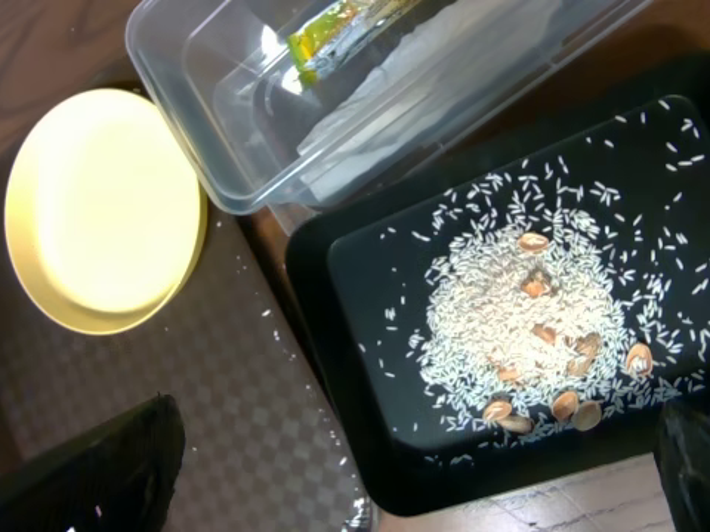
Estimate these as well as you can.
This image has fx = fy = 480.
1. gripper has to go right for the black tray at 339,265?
No
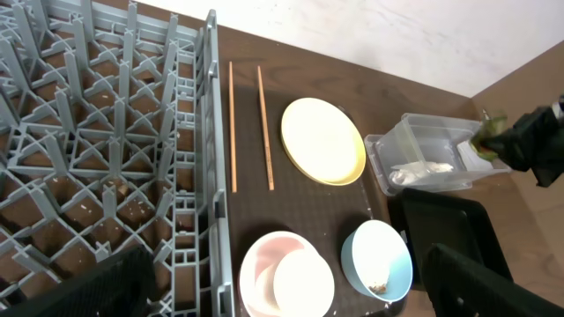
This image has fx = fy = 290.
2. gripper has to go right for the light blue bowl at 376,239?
Yes
